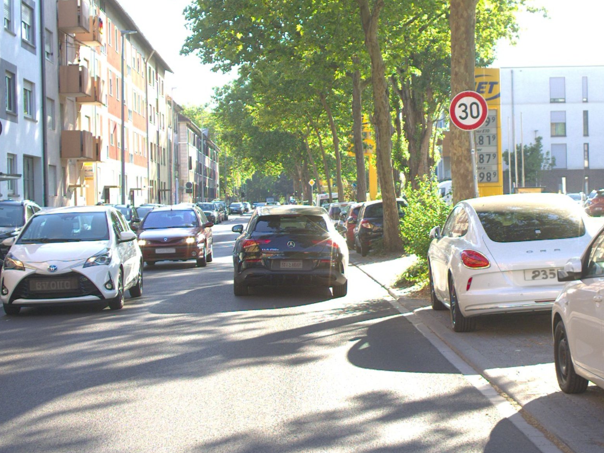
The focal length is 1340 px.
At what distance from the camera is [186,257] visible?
102 feet

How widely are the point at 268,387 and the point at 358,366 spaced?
174cm

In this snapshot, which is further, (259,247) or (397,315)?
(259,247)

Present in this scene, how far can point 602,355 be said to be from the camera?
30.6 feet

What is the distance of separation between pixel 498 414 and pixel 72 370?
463 centimetres

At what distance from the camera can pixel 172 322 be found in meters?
17.4

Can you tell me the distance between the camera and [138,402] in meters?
10.6

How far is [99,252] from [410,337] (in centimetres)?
566

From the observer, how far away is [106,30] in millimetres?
60953

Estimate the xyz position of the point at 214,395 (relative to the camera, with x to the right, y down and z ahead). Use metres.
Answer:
(-0.72, 1.38, 10.99)

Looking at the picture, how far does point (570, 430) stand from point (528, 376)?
2.62 metres

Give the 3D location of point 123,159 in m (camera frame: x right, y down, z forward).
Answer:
(-9.80, -3.66, 73.33)

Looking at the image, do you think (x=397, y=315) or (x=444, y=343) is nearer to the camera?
(x=444, y=343)

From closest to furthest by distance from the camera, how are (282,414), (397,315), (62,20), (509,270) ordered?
(282,414) → (509,270) → (397,315) → (62,20)

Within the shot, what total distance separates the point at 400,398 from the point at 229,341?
4.56m

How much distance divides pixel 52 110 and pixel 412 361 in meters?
40.3

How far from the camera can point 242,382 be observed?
11.6m

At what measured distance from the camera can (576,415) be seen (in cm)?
986

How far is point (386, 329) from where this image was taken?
16525mm

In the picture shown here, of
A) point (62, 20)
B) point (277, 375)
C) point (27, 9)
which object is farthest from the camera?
point (62, 20)

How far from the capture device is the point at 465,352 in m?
13.9

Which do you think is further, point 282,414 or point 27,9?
point 27,9

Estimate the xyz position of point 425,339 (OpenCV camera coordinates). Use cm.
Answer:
(143, 129, 1543)
